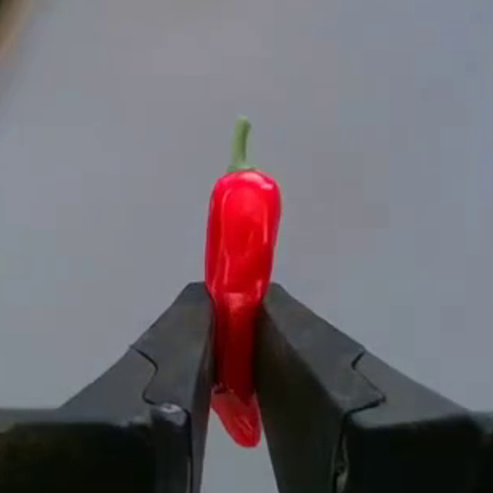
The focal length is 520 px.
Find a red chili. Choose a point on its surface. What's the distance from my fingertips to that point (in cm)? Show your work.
Where the fingertips would meet: at (237, 305), depth ≈ 11.0 cm
Red chili: at (245, 192), depth ≈ 9.3 cm
Forward = object depth − fingertip depth = 9.3 − 11.0 = -1.7 cm
Right of the fingertips ≈ 0.0 cm
Down from the fingertips ≈ -2.3 cm
Total distance = √(forward² + right² + down²) = √((-1.7)² + 0.0² + (-2.3)²) = 2.9 cm
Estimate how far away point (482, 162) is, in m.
0.268
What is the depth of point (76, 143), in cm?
28.3
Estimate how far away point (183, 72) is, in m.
0.293
